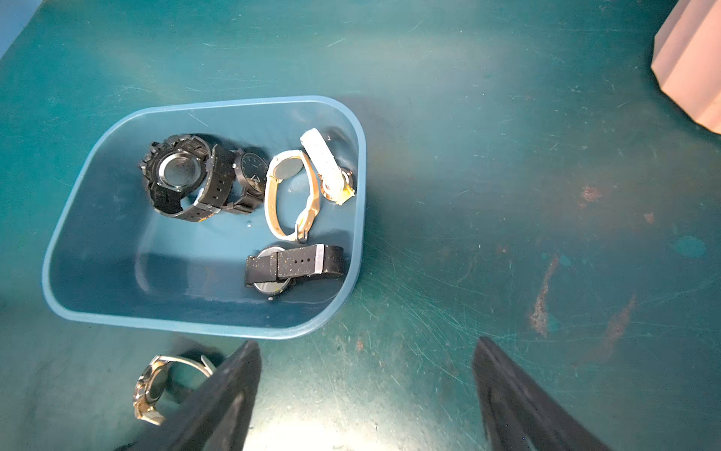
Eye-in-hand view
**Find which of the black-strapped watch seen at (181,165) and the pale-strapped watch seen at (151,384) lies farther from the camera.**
black-strapped watch

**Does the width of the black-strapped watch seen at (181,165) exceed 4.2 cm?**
Yes

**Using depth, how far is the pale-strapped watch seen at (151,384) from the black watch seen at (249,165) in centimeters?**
18.0

